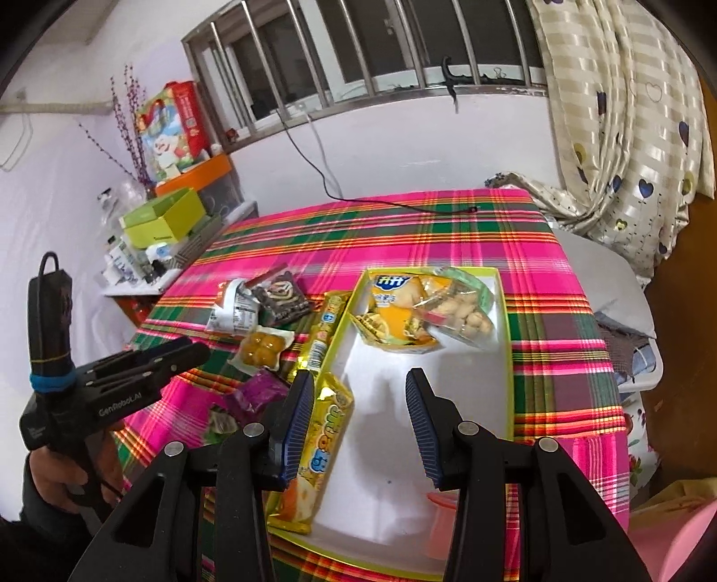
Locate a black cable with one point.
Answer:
[403, 206]

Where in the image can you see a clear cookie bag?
(462, 309)

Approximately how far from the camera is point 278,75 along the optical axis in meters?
0.607

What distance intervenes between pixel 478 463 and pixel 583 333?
24.8cm

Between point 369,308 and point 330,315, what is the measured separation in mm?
51

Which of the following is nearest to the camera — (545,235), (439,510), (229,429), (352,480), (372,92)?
(439,510)

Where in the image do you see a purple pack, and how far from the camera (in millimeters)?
[258,394], 230 millimeters

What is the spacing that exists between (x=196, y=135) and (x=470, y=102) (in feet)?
2.724

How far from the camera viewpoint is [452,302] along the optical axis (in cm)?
22.0

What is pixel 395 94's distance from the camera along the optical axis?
56.1cm

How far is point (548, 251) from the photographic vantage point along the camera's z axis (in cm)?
31.1

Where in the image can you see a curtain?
[628, 134]

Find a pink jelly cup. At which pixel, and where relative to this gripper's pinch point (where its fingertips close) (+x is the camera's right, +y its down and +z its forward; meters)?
(442, 524), offset (0.048, 0.092, -0.012)

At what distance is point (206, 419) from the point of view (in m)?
0.256

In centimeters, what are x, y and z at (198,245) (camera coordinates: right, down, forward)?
(-45.6, -17.0, 68.5)

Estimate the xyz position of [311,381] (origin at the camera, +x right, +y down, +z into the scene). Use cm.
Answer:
(-2.0, 3.3, 11.3)

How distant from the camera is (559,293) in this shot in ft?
0.837

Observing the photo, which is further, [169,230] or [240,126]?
[240,126]

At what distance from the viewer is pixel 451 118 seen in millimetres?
557

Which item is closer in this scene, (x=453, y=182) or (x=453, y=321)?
(x=453, y=321)

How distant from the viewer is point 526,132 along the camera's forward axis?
50.4cm

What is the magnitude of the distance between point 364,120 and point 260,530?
808 millimetres

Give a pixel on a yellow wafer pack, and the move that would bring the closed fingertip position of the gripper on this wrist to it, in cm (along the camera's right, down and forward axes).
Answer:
[321, 448], offset (-2.8, 7.0, 5.4)
